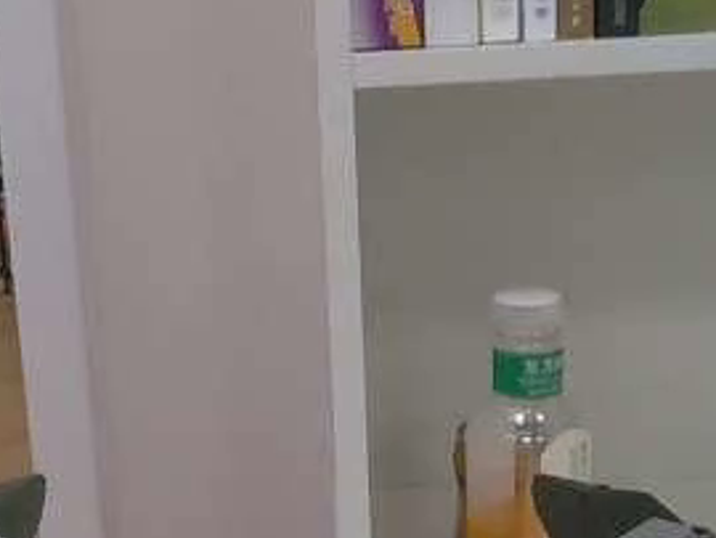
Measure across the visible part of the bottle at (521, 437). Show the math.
True size ~ 4.8 cm
Edge pixels: (468, 437), (552, 437)
Apparent size = 552 - 468 = 84 px
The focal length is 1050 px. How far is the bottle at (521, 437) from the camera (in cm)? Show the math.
Distance = focal length * true size / apparent size = 1050 * 4.8 / 84 = 60.0 cm
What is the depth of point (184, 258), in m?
0.82
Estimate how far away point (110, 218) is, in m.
0.82
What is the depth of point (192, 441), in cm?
85.1
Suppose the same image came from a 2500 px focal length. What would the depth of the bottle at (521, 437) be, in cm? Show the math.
Distance = focal length * true size / apparent size = 2500 * 4.8 / 84 = 142.9 cm
